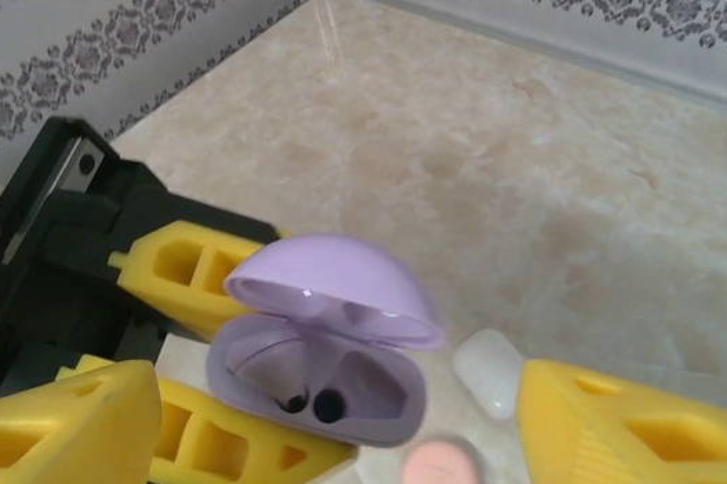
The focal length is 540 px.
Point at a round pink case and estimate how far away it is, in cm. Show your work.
Position in the image: (443, 475)
Edge pixels: (402, 470), (482, 470)
Size in the image = 482 - 402 = 80 px
Actual size ≈ 5.0 cm
Distance from the camera = focal length * actual size / size in the image = 540 * 5.0 / 80 = 33.8 cm
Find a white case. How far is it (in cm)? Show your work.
Position in the image: (490, 372)
Edge pixels: (470, 392), (520, 355)
Size in the image = sqrt((520 - 470)^2 + (392 - 355)^2) = 62 px
Actual size ≈ 4.3 cm
Distance from the camera = focal length * actual size / size in the image = 540 * 4.3 / 62 = 37.5 cm
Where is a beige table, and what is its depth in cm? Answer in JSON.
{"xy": [556, 177], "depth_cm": 49.6}
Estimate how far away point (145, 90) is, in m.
0.741
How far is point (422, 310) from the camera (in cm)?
10.8
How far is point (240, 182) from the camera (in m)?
0.567
